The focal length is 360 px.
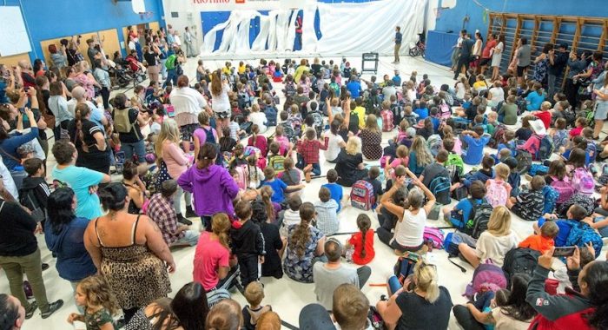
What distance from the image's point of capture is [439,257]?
4051 mm

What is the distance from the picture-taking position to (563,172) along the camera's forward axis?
459 centimetres

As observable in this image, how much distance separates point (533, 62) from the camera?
10945mm

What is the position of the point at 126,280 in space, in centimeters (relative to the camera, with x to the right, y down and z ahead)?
(-127, 83, 260)

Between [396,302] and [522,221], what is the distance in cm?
306

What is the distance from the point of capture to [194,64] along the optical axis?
1683 centimetres

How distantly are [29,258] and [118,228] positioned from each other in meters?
1.15

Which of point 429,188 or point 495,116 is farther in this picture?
point 495,116

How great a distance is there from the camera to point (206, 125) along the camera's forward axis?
4.99 m

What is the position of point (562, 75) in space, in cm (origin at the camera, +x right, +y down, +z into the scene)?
(712, -248, 999)

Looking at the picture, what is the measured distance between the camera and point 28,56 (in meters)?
9.59

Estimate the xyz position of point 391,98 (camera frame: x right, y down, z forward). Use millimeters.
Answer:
(1966, -1496, 8164)

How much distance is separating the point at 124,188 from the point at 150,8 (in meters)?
19.3

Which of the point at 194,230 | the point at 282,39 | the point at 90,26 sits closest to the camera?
the point at 194,230

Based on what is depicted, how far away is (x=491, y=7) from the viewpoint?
13188 millimetres

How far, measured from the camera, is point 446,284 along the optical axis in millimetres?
3664

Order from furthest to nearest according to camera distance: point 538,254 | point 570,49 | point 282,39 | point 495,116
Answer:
1. point 282,39
2. point 570,49
3. point 495,116
4. point 538,254

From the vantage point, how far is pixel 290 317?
129 inches

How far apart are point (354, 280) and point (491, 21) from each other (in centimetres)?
1327

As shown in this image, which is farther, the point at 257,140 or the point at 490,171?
the point at 257,140

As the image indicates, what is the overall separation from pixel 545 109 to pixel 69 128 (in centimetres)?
794

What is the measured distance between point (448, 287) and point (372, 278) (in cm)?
75
